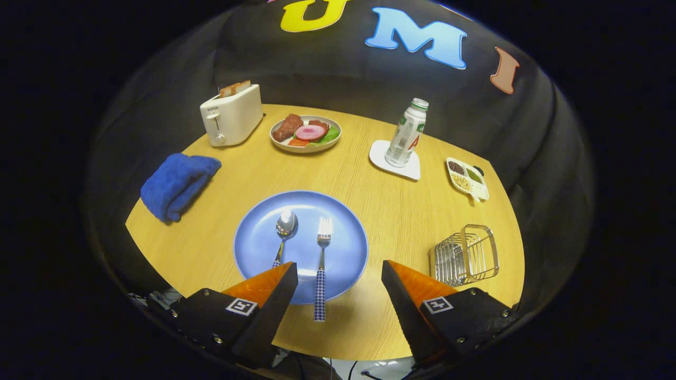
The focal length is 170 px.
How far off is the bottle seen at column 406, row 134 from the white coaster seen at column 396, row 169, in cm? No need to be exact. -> 10cm
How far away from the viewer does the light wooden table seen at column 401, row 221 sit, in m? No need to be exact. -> It's 0.31m away.
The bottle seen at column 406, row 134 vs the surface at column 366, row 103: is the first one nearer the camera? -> yes
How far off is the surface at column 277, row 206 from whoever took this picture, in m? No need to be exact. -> The depth is 0.28m.
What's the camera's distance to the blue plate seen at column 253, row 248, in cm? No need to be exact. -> It's 23cm away.
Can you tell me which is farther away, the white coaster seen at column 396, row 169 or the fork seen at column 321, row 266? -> The white coaster is more distant.
